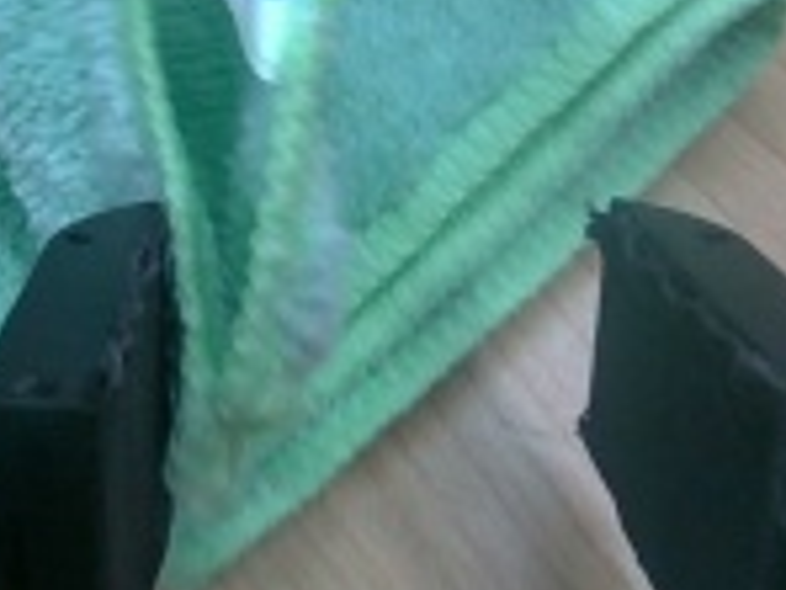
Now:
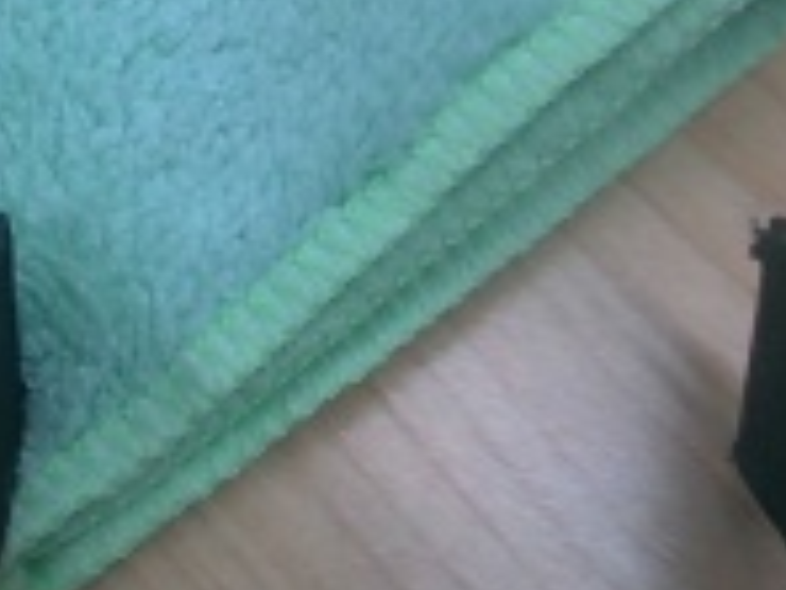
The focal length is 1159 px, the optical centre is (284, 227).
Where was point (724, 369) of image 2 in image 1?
hidden
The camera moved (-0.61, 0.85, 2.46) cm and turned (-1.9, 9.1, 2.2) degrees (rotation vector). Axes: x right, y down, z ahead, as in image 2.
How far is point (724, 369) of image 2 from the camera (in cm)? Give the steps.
Same point in image 1: hidden, so can't triangulate
Depth ≈ 11.2 cm
